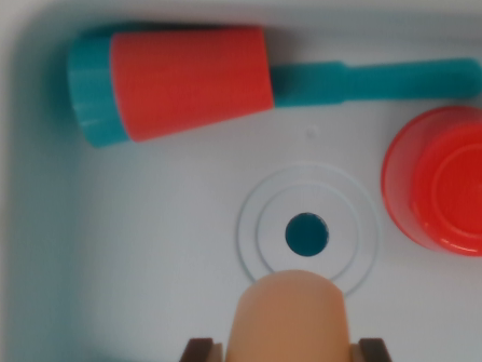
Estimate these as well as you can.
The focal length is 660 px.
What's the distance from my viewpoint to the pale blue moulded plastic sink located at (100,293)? 27.2 cm
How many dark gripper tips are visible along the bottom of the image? Two dark gripper tips are visible.
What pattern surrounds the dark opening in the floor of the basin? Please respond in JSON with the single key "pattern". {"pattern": "concentric rings"}
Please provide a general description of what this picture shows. The picture shows a pale basin resembling a toy sink, containing a red and teal object with a handle and a round red object, with a smooth orange item between dark gripper tips at the bottom.
